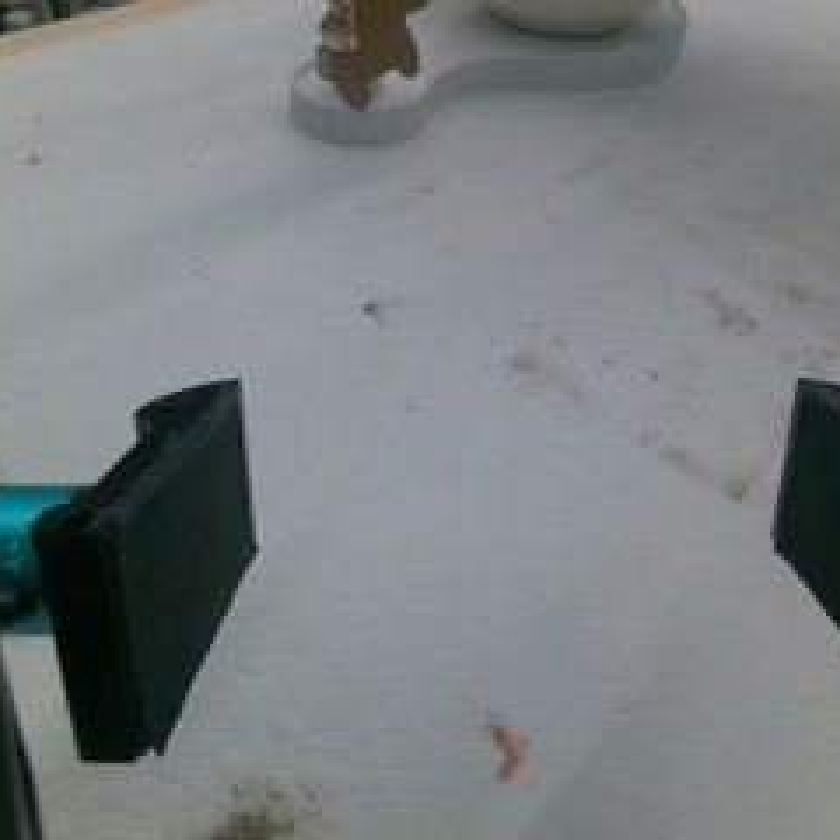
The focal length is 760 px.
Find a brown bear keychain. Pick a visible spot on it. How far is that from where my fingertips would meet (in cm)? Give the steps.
Where the fingertips would meet: at (513, 470), depth: about 11.4 cm
Brown bear keychain: at (369, 47), depth: about 28.3 cm
Forward = object depth - fingertip depth = 28.3 - 11.4 = 16.9 cm
Right of the fingertips: about -3.9 cm
Down from the fingertips: about -14.7 cm
Total distance = sqrt(forward^2 + right^2 + down^2) = sqrt(16.9^2 + (-3.9)^2 + (-14.7)^2) = 22.7 cm
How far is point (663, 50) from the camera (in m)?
0.380
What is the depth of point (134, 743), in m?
0.074
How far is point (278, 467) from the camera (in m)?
0.192
